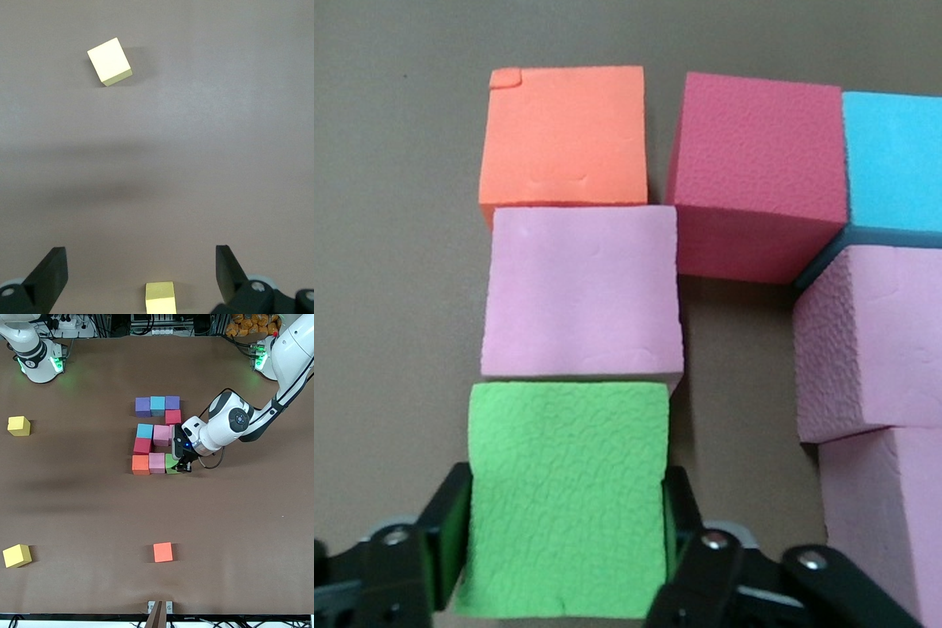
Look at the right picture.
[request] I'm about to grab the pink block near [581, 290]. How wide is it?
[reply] 0.061 m
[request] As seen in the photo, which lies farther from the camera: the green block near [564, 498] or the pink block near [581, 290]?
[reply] The pink block
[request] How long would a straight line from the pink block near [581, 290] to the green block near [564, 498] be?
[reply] 0.064 m
